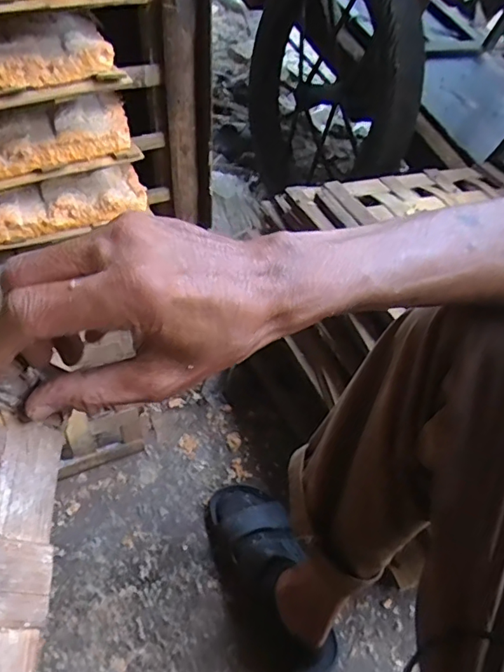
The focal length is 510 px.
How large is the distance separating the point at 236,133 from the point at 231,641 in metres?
1.242

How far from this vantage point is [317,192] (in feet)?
2.584

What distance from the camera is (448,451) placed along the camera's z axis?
379 millimetres

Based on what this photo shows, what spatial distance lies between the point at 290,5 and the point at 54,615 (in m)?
1.361

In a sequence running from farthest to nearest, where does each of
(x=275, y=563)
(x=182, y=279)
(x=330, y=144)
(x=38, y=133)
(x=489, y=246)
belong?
(x=330, y=144)
(x=275, y=563)
(x=38, y=133)
(x=489, y=246)
(x=182, y=279)

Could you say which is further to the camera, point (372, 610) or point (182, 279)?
point (372, 610)

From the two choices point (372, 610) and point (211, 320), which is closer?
point (211, 320)

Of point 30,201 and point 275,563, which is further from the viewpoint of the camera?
point 275,563

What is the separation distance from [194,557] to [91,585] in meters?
0.149

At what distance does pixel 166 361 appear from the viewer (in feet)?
0.790

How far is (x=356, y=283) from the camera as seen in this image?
28.4 centimetres

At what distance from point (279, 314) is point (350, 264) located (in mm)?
56

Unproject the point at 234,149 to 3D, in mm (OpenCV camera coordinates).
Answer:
(-51, -524, 1448)

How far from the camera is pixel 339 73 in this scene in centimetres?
121.5

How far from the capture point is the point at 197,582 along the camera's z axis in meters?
0.709

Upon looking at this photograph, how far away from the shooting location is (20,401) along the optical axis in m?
0.241

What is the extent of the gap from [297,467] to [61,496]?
380 mm

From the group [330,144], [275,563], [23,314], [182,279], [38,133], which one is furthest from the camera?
[330,144]

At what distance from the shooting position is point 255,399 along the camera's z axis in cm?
88.7

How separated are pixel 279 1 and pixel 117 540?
4.117ft

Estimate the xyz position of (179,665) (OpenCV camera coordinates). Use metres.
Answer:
(-0.094, 0.429, 0.637)

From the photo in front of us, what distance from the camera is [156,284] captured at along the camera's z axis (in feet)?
0.671

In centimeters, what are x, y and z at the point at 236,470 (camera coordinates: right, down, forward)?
(-2.7, 22.0, 81.7)
